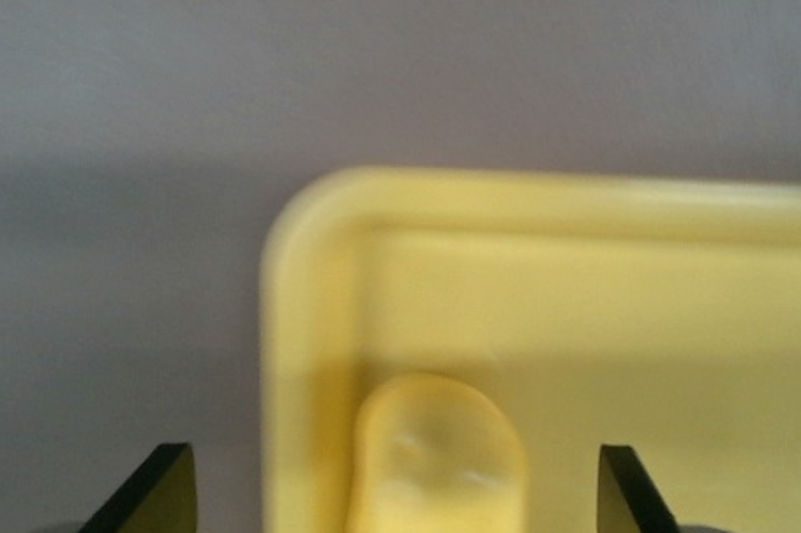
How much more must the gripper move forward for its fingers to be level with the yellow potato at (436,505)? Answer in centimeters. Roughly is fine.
5
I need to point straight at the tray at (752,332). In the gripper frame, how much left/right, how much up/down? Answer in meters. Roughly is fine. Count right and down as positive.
[0.12, -0.02]
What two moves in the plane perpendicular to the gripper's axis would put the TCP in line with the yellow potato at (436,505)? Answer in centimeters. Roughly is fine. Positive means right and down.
[1, 3]
